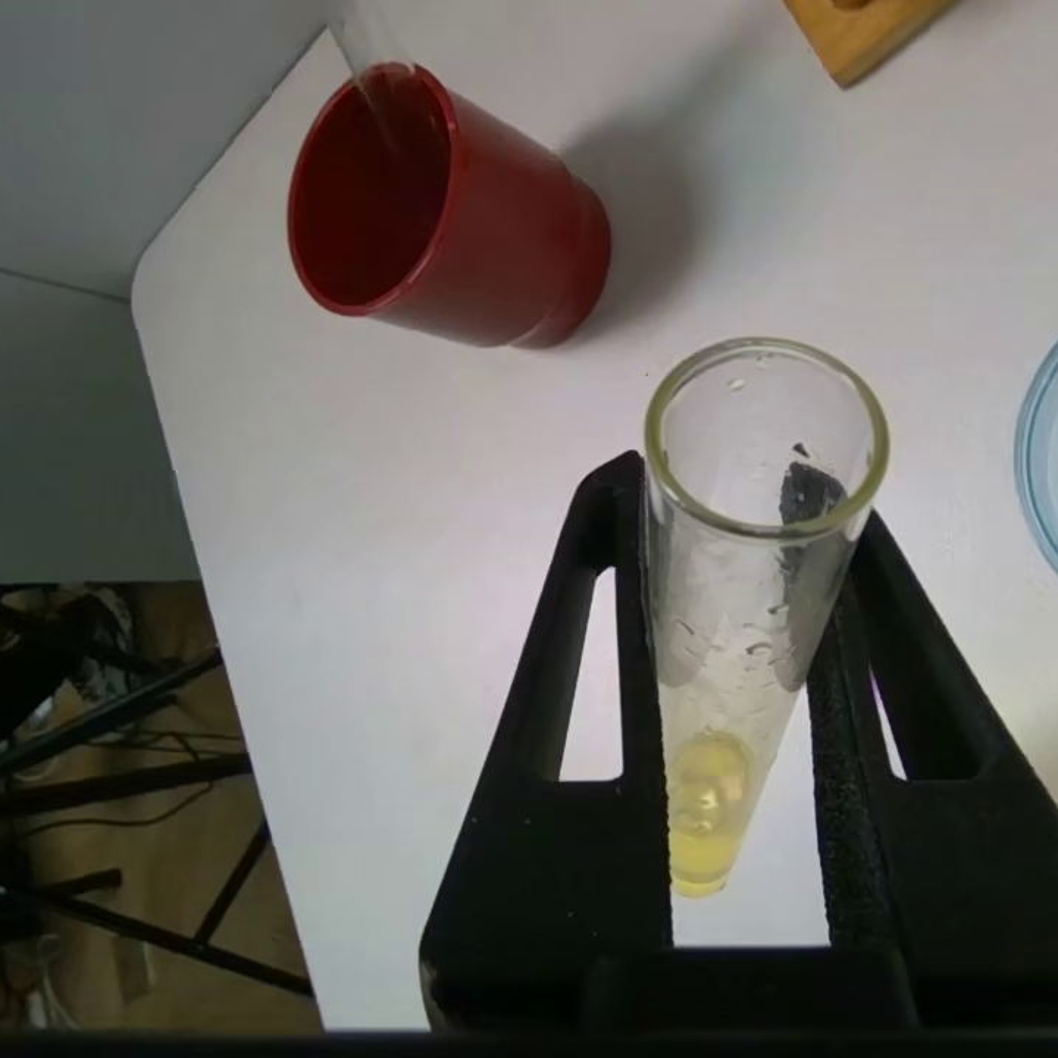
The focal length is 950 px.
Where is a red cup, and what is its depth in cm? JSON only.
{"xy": [448, 225], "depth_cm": 28.4}
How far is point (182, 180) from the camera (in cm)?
51.7
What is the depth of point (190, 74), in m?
0.46
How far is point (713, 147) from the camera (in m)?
0.34
